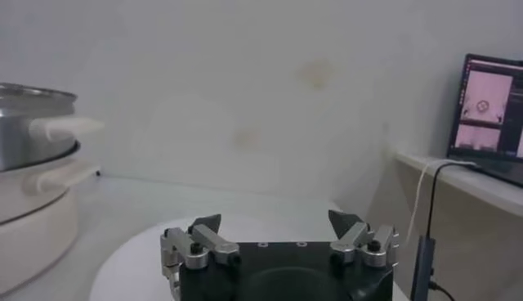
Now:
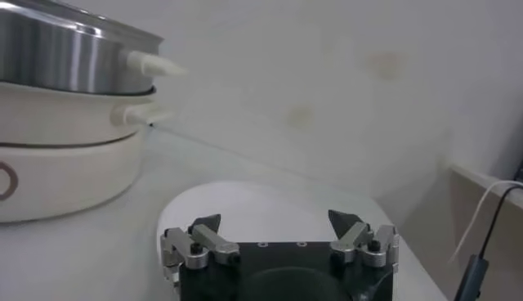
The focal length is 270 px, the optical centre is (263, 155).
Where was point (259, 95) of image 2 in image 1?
[200, 124]
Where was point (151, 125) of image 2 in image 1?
[98, 174]
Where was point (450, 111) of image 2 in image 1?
[380, 105]
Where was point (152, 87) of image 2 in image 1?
[75, 144]
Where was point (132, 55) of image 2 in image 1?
[34, 124]
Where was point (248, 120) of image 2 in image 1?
[195, 150]
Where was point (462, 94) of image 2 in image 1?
[387, 87]
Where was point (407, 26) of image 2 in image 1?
[323, 36]
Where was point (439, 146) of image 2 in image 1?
[378, 138]
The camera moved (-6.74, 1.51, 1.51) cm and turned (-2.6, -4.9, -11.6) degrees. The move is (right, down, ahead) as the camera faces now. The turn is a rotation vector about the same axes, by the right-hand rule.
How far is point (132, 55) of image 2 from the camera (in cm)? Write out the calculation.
Same point in image 1: (34, 124)
Lens distortion: small
Without the rotation = (34, 124) rotated by (2.6, 4.9, 11.6) degrees = (80, 73)
Parallax in x = 80 - 132 = -52 px
Pixels from centre = 80 - 263 = -183 px
Depth = (focal length * move right - pixels from centre * move ahead) / parallax = (270 * (-6.74) - (-183) * 1.51) / (-52) = (-1819.8 - (-276.33)) / (-52) = -1543.47 / (-52) = 29.7 cm
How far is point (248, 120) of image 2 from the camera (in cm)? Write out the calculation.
Same point in image 1: (195, 150)
Lens distortion: small
Without the rotation = (195, 150) rotated by (2.6, 4.9, 11.6) degrees = (222, 127)
Parallax in x = 222 - 248 = -26 px
Pixels from centre = 222 - 263 = -41 px
Depth = (focal length * move right - pixels from centre * move ahead) / parallax = (270 * (-6.74) - (-41) * 1.51) / (-26) = (-1819.8 - (-61.91)) / (-26) = -1757.89 / (-26) = 67.6 cm
